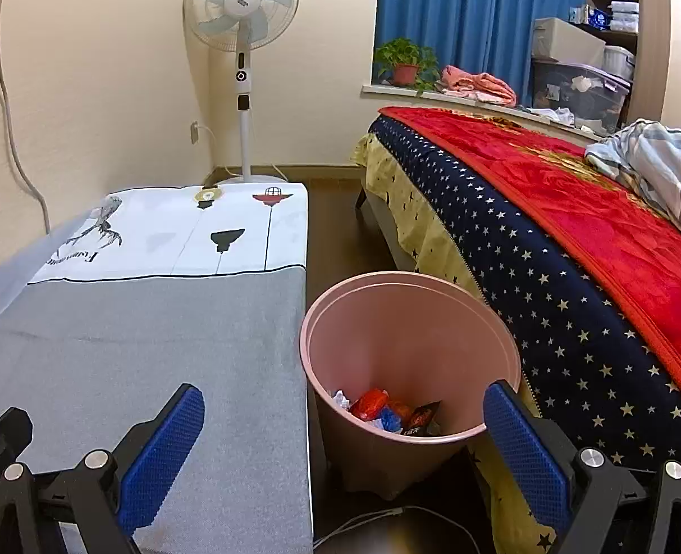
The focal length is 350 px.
<question>Say which is more distant from the camera: pixel <337, 8> or pixel <585, 117>.</question>
<answer>pixel <585, 117></answer>
<question>what's the real distance pixel <304, 176> to pixel <372, 197>
(in cm)</question>
<answer>~72.1 cm</answer>
<question>Of pixel <304, 176> and pixel <447, 139>, which is a longer way from the camera?</question>
<answer>pixel <304, 176></answer>
<question>Now find how far pixel <476, 519> is from pixel <585, 117>. (in cm)</question>
<answer>~233.0 cm</answer>
<question>What is the depth value of pixel <372, 197>? (in cm)</question>
<answer>~111.8 cm</answer>
<question>Estimate the camera's range to pixel <629, 371>. (in cm)</question>
<answer>~19.3 cm</answer>
